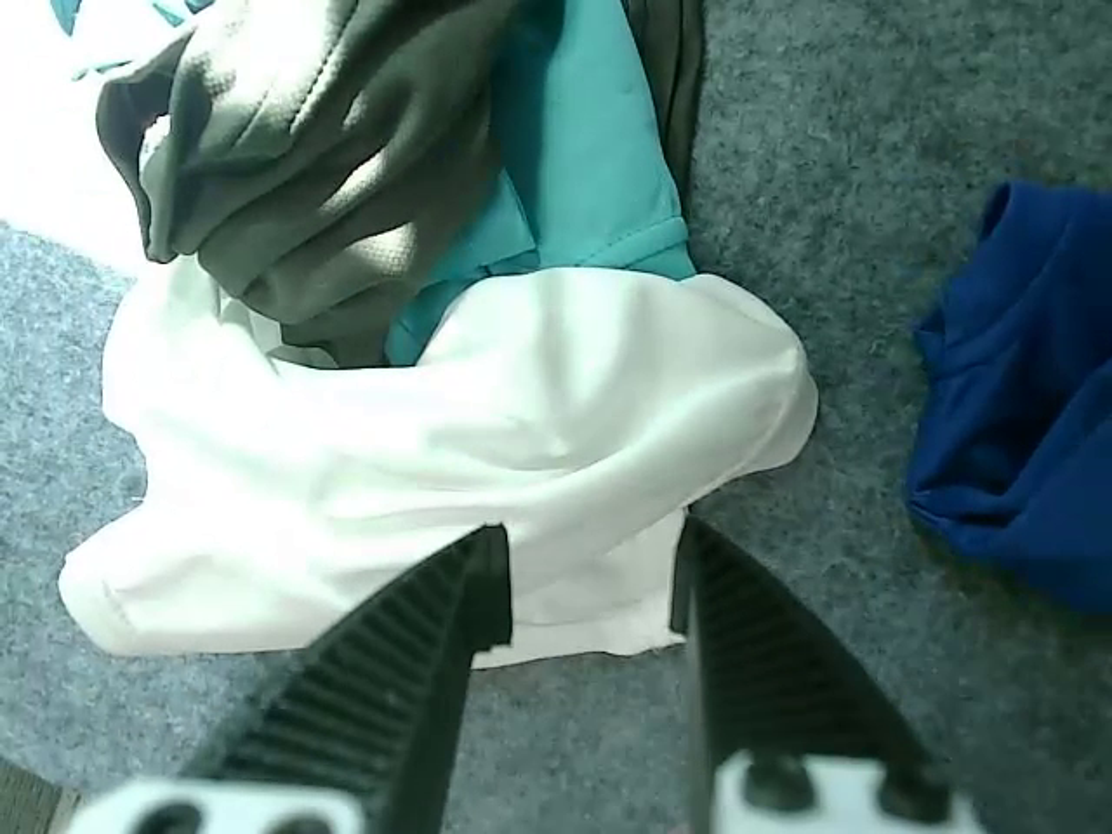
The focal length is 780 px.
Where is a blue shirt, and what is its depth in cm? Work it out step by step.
Position in the image: (1025, 398)
Opposite edges: (1009, 183), (1009, 570)
Apparent size = 570 - 183 = 387 px
Real size ~ 11.1 cm
Distance = focal length * real size / apparent size = 780 * 11.1 / 387 = 22.4 cm
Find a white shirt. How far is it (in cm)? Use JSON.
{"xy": [433, 417], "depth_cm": 19.0}
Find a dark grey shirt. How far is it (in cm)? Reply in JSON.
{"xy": [311, 124], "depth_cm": 16.9}
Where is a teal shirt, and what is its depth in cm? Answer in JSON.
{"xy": [584, 158], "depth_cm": 22.7}
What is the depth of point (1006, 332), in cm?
22.2
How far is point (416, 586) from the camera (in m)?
0.114
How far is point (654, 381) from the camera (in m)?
0.212
